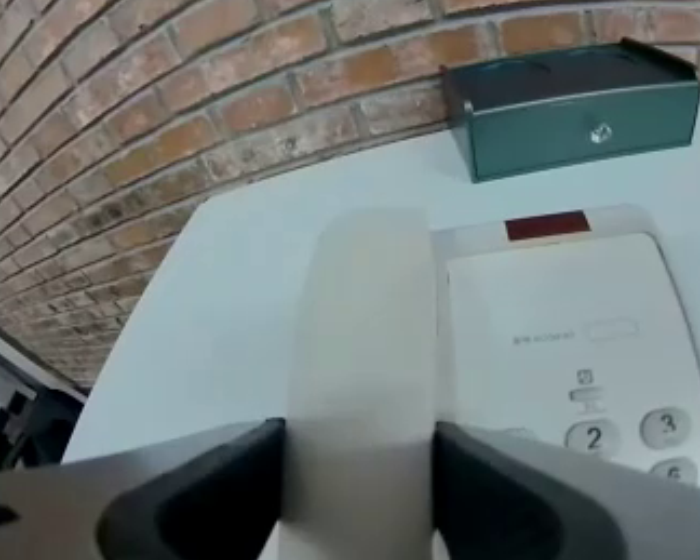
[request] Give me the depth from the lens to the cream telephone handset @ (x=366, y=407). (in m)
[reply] 0.085 m
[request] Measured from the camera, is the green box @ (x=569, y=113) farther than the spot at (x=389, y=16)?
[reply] no
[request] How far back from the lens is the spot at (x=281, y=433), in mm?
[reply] 90 mm
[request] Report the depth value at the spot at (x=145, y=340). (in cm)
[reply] 30.5 cm
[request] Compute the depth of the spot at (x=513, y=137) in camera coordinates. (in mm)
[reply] 254 mm
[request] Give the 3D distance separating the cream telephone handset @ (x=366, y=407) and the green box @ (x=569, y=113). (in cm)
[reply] 29.6 cm
